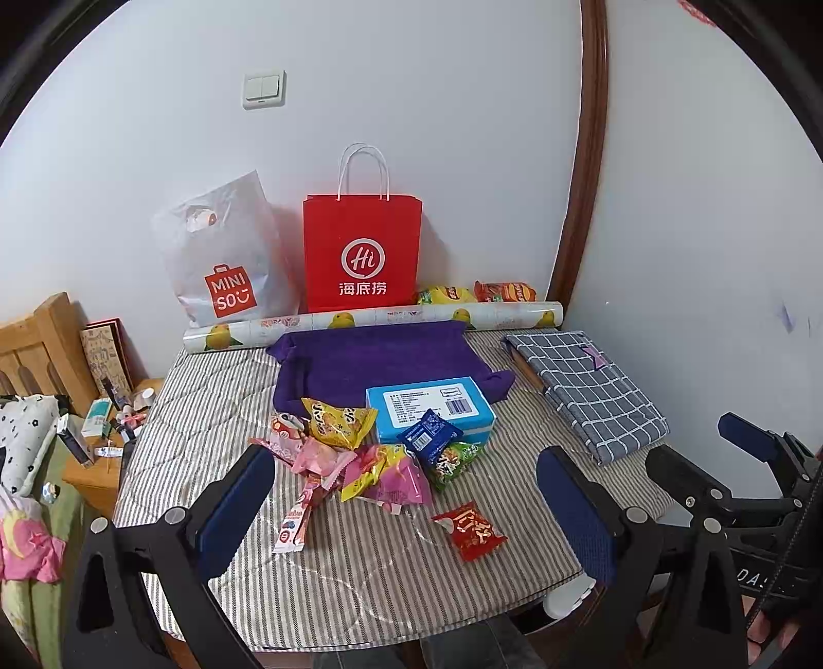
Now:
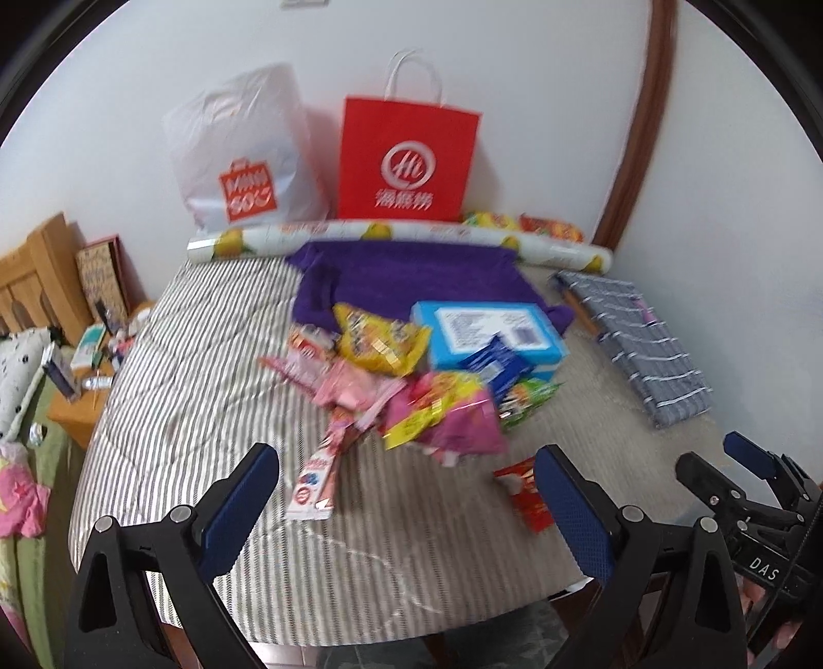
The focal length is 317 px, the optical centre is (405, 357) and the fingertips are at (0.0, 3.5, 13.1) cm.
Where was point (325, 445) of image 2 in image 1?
[300, 501]
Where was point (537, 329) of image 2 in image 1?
[469, 399]
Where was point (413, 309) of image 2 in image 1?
[366, 393]
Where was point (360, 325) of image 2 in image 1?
[321, 412]
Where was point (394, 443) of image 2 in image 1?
[345, 498]
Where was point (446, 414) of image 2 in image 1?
[380, 477]
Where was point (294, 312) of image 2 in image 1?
[274, 400]
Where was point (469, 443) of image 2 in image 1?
[403, 498]
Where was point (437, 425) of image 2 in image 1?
[375, 485]
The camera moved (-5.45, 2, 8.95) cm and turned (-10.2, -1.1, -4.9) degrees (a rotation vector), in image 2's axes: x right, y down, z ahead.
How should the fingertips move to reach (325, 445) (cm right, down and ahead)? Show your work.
Match in image 1: (300, 501)
Lens distortion: too large to triangulate
Depth ≈ 23.4 cm
Right of the camera ≈ -6.2 cm
Down from the camera ≈ 6.8 cm
From the fingertips = (right, down, depth) - fingertips = (-6.2, 6.8, 23.4) - (0.0, 3.5, 13.1) = (-6.2, 3.3, 10.3) cm
Between the fingers? no
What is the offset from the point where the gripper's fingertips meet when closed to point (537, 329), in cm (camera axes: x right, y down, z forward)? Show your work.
Match in image 1: (469, 399)
Lens distortion: too large to triangulate
Depth ≈ 33.7 cm
Right of the camera ≈ 15.0 cm
Down from the camera ≈ -3.2 cm
From the fingertips = (right, down, depth) - fingertips = (15.0, -3.2, 33.7) - (0.0, 3.5, 13.1) = (15.0, -6.7, 20.6) cm
Between the fingers? no
